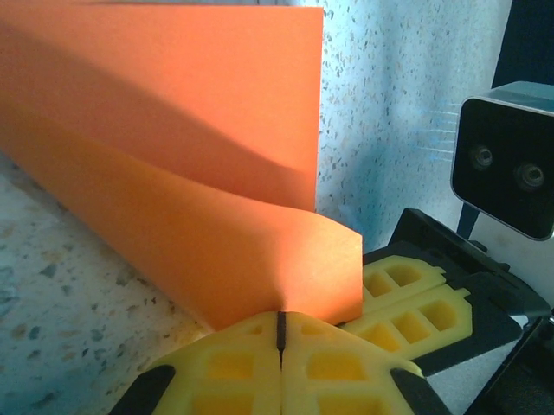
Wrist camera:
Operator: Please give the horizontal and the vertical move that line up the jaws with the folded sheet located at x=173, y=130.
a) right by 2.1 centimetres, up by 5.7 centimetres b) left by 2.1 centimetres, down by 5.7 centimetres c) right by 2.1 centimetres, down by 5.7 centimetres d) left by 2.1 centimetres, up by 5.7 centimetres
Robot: d) left by 2.1 centimetres, up by 5.7 centimetres
